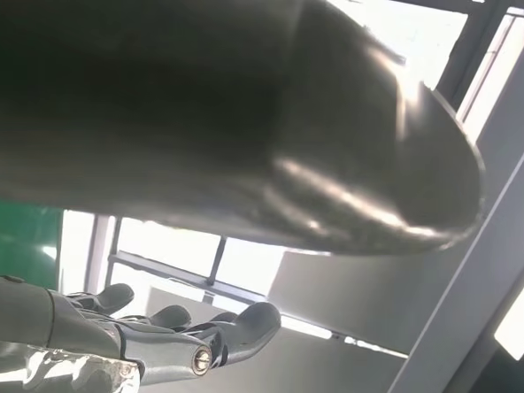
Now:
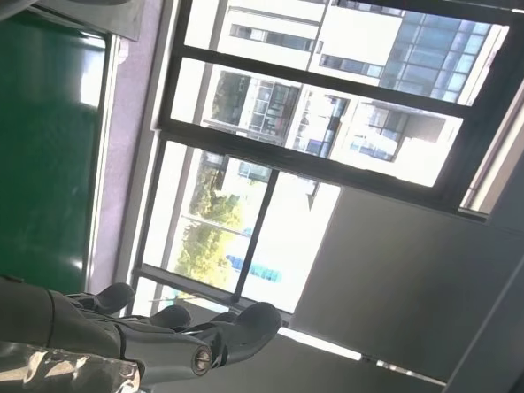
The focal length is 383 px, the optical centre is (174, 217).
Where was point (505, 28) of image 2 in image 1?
[464, 17]
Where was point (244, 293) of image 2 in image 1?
[218, 277]
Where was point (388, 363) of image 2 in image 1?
[356, 339]
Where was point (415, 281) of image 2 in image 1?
[381, 261]
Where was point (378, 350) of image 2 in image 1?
[347, 327]
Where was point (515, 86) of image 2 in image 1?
[472, 73]
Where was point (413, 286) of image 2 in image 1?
[379, 265]
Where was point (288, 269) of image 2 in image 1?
[261, 252]
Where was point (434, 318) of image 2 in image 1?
[398, 295]
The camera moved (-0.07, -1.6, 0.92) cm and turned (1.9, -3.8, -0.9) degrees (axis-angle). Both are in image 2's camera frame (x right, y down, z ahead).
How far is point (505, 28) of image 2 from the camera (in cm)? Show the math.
In image 1: (464, 17)
Lens distortion: small
Corrected for the turn = (464, 17) rotated by (-1.9, 3.8, 0.9) degrees = (504, 27)
Disparity in x = 504 - 505 = -1 px, too small to triangulate
Depth by eye: about 242.8 cm
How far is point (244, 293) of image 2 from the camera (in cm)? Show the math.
In image 1: (218, 277)
Lens distortion: small
Corrected for the turn = (218, 277) rotated by (-1.9, 3.8, 0.9) degrees = (243, 292)
Disparity in x = 243 - 244 = -1 px, too small to triangulate
Depth by eye: about 345.2 cm
